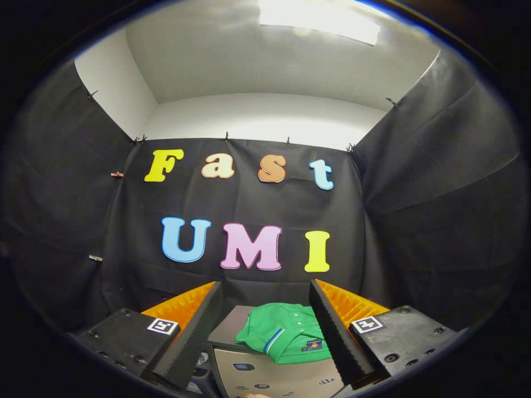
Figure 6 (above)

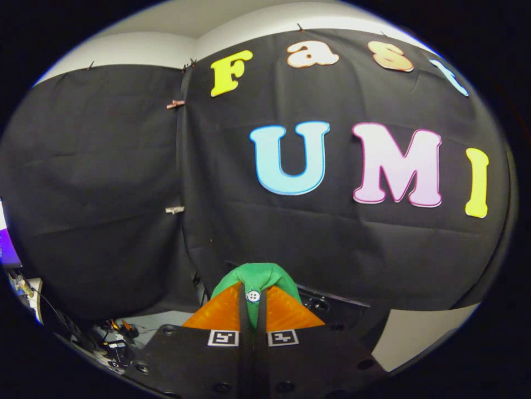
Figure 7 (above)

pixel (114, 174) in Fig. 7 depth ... 68.4 cm.
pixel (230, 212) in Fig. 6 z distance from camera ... 110.6 cm.
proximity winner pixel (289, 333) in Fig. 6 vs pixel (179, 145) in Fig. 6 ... Pixel (289, 333) in Fig. 6.
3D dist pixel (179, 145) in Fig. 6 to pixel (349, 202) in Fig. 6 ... 139.9 cm.
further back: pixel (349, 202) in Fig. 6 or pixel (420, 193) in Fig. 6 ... Pixel (349, 202) in Fig. 6.
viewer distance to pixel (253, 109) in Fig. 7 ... 72.3 cm.
